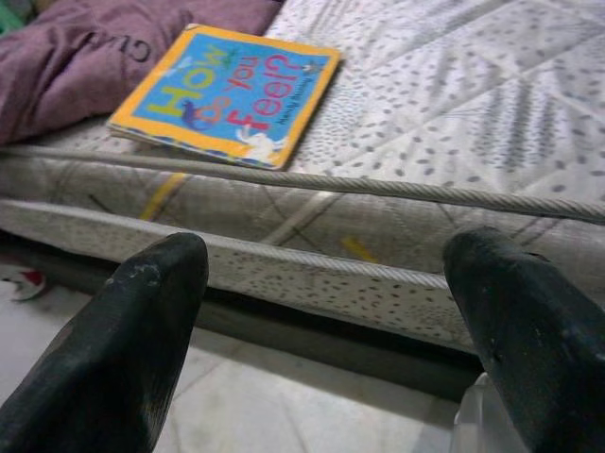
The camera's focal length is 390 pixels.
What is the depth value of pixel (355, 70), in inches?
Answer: 15.4in
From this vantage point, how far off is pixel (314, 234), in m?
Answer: 0.330m
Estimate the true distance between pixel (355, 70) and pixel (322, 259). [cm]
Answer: 19.8cm
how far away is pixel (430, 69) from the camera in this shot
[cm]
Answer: 36.4cm
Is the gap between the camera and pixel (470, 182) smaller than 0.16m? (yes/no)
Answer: No
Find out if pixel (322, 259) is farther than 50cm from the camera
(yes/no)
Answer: No
